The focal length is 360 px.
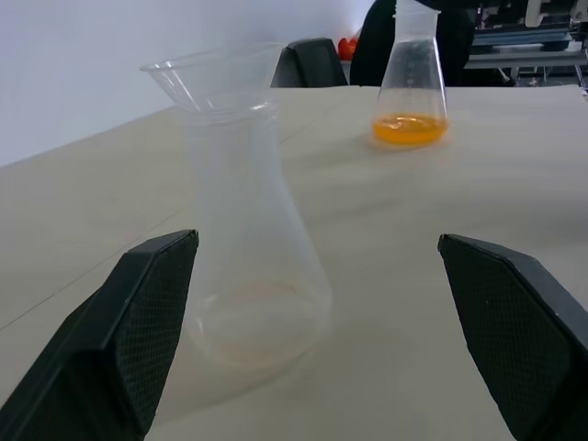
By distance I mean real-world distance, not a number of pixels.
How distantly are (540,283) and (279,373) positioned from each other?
145 mm

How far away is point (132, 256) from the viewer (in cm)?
7.3

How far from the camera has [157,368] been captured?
7.2 centimetres

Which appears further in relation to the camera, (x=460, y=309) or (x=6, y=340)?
(x=6, y=340)

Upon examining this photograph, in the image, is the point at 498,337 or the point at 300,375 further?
the point at 300,375

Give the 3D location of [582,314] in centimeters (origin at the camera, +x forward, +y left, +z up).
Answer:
(6.1, -4.9, -1.6)

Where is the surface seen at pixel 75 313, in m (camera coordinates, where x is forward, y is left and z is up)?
(0.060, 0.037, -0.015)

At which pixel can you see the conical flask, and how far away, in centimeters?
(411, 84), 40.9 centimeters

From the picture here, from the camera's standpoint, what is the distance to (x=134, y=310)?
0.062 metres

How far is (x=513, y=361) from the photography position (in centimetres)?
6.9

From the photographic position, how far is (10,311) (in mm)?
257

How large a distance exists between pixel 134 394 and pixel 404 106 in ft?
1.408

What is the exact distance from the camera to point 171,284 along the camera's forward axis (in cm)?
8.1

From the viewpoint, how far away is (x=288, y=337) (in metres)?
0.202

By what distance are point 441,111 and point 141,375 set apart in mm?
436

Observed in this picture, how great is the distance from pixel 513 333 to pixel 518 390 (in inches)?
0.41

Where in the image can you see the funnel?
[212, 80]

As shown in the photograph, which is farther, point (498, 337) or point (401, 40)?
point (401, 40)

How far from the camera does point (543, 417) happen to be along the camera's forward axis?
2.43 inches
